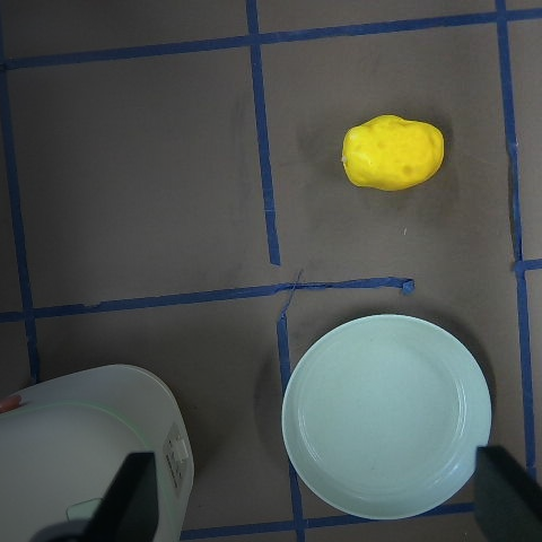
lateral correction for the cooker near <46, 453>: 0.159 metres left
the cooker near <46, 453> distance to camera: 0.336 metres
